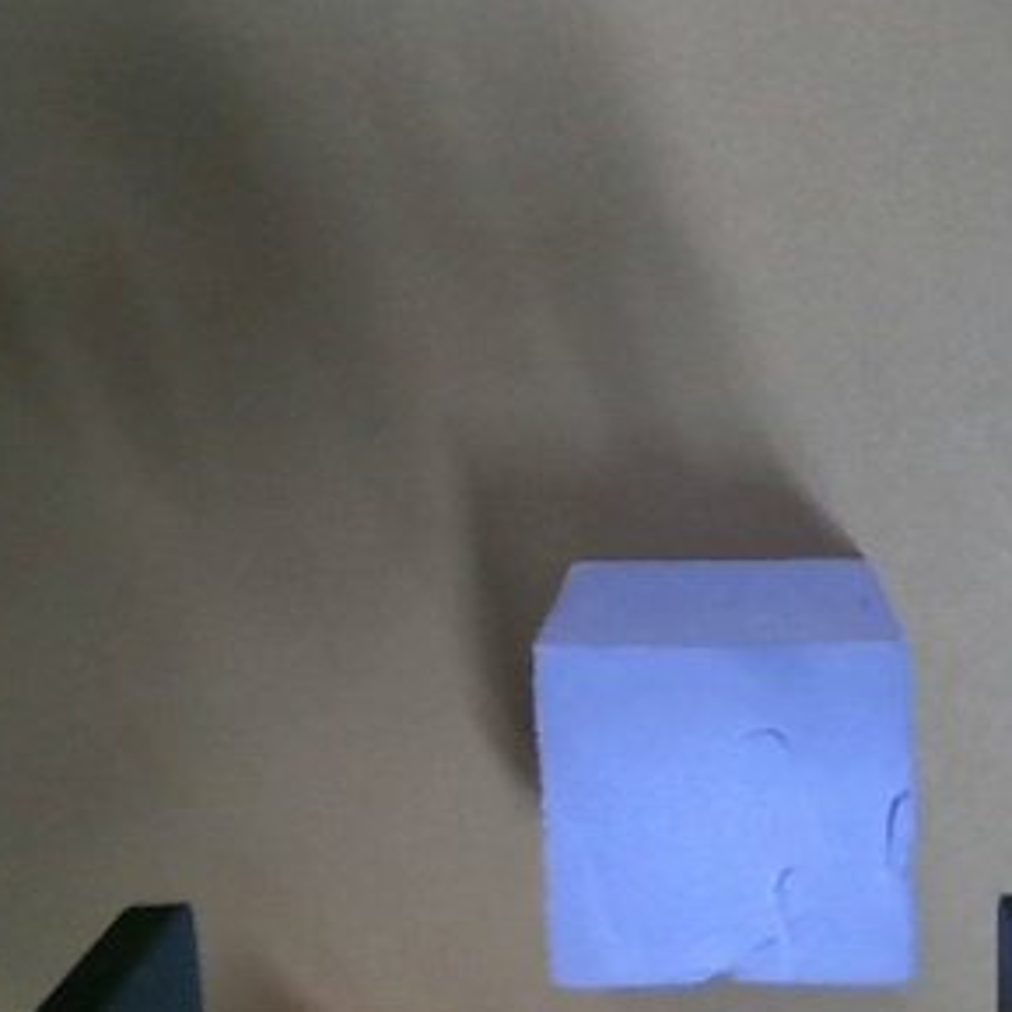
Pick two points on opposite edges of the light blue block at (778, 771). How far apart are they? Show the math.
Physical span ≈ 5.7 cm
Opposite edges: (541, 775), (909, 770)
Span in pixels = √((909 − 541)² + (775 − 770)²) = 368 px
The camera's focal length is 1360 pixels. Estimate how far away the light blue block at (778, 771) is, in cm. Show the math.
Depth = focal length × physical span / span in pixels = 1360 × 5.7 / 368 = 21.1 cm
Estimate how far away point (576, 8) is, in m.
0.258
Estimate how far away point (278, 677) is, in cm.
27.4
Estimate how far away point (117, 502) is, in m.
0.271
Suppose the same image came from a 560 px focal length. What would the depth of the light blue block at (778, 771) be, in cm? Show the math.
Depth = focal length × physical span / span in pixels = 560 × 5.7 / 368 = 8.7 cm
